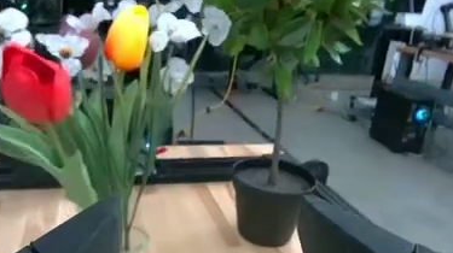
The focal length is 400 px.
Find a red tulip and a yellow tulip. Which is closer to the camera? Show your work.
Red tulip: pixel (35, 86), depth ≈ 22.1 cm
Yellow tulip: pixel (125, 42), depth ≈ 27.1 cm
Compare the depths: 22.1 < 27.1
Closer to the camera: red tulip
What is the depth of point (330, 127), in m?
3.980
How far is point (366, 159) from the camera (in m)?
3.237
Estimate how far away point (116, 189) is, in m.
0.311
